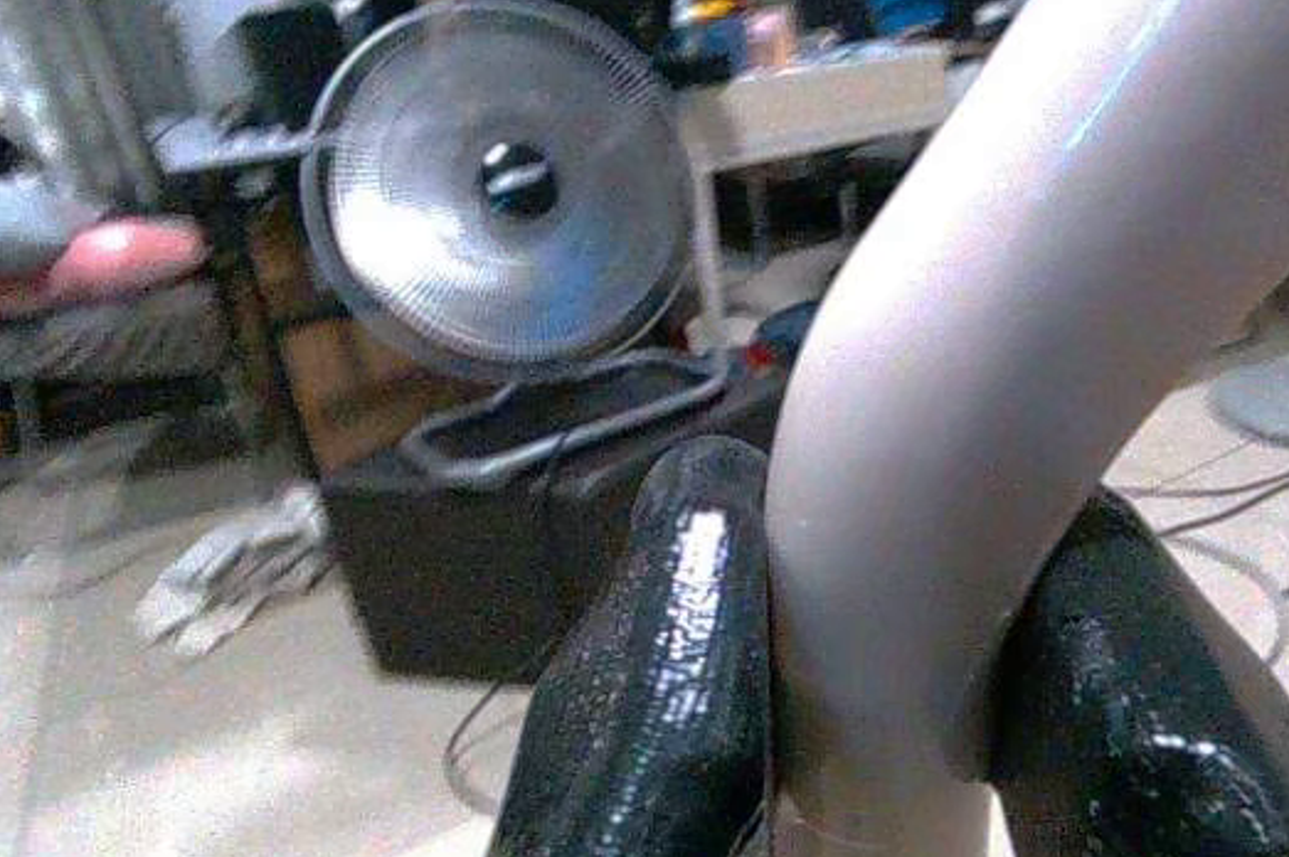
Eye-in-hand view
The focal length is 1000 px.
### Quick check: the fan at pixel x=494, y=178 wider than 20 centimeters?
yes

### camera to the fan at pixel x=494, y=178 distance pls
About 41.8 inches.

